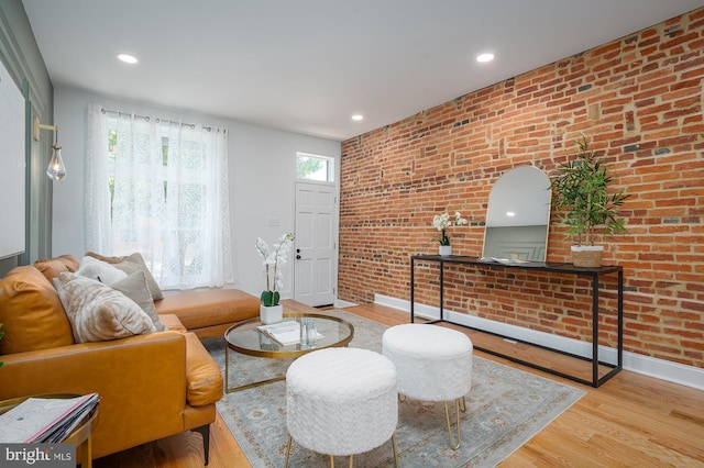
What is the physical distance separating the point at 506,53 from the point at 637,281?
2.21 metres

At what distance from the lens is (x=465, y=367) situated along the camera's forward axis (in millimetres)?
1872

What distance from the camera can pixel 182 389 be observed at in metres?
1.62

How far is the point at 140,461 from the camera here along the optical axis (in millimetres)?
1696

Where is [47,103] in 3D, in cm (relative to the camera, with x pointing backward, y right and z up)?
(-348, -308, 132)

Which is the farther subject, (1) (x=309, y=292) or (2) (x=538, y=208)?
(1) (x=309, y=292)

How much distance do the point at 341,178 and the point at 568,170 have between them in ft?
12.0

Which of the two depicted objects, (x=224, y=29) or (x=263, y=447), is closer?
(x=263, y=447)

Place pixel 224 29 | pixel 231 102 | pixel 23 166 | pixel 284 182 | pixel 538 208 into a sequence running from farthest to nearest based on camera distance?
pixel 284 182
pixel 231 102
pixel 538 208
pixel 224 29
pixel 23 166

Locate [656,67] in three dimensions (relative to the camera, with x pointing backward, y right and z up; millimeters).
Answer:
(-2662, 2358, 1292)

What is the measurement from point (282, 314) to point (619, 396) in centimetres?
248

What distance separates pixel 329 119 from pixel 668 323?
13.7 feet

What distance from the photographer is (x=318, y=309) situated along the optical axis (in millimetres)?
5516

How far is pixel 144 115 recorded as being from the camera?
427cm

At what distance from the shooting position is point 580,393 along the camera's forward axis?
240 centimetres

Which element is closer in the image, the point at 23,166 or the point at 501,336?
the point at 23,166

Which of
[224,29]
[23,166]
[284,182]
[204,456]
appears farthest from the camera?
[284,182]

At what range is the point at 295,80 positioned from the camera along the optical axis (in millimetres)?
3607

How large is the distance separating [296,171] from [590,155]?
12.8 ft

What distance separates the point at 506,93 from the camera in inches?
142

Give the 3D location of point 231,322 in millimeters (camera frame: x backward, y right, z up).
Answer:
(-3178, -1115, -819)

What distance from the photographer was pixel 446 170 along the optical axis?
4.25 meters

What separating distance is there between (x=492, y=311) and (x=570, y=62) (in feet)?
8.33
